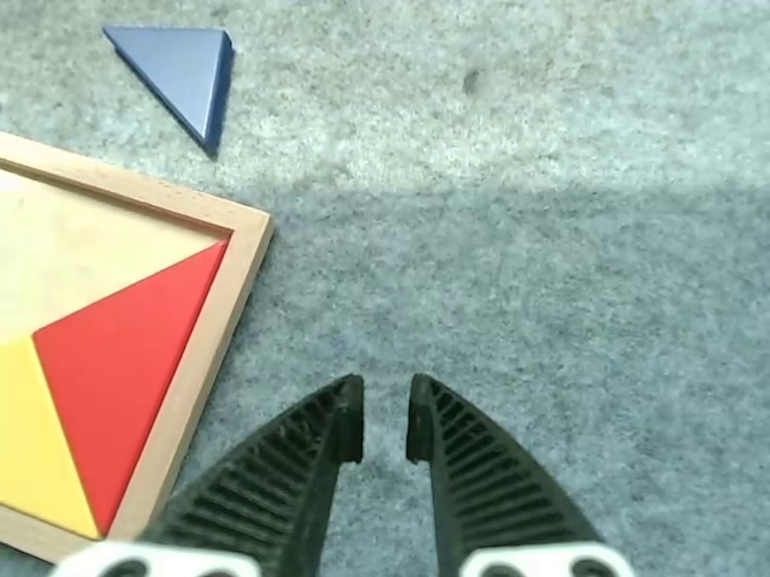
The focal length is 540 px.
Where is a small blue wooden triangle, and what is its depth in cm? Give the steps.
Position in the image: (183, 65)
Edge pixels: (155, 94), (224, 32)
Size in the image = sqrt((224 - 155)^2 + (94 - 32)^2) = 93 px
Real size ≈ 3.4 cm
Depth = focal length * real size / size in the image = 540 * 3.4 / 93 = 19.7 cm
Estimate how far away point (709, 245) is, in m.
0.182
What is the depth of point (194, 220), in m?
0.182
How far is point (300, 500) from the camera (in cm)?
8.5
